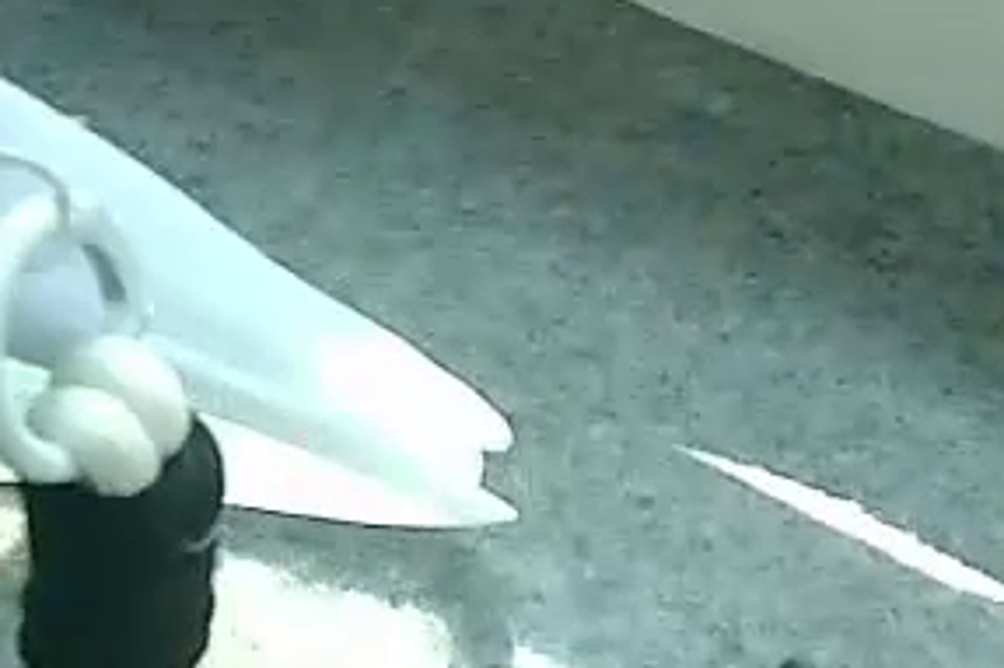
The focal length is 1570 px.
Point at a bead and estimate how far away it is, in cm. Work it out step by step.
Location: (117, 561)
Edge pixels: (31, 561), (216, 566)
Size in pixels = √((216 − 31)² + (566 − 561)²) = 185 px
True size ≈ 1.5 cm
Depth = focal length × true size / size in pixels = 1570 × 1.5 / 185 = 12.7 cm
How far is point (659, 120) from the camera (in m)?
0.452
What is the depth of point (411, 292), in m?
0.382
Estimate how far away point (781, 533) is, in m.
0.334
